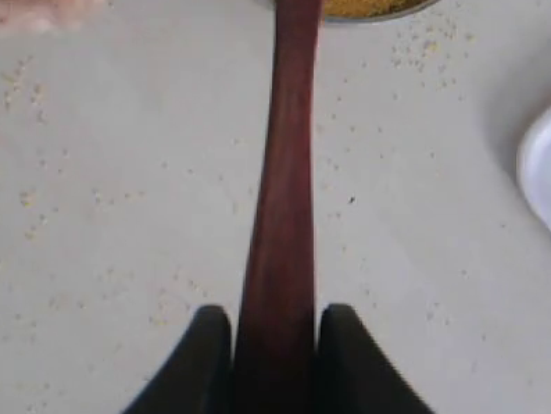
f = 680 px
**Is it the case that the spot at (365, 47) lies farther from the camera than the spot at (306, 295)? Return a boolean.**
True

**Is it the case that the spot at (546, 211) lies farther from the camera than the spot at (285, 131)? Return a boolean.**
True

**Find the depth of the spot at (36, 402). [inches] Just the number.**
12.7

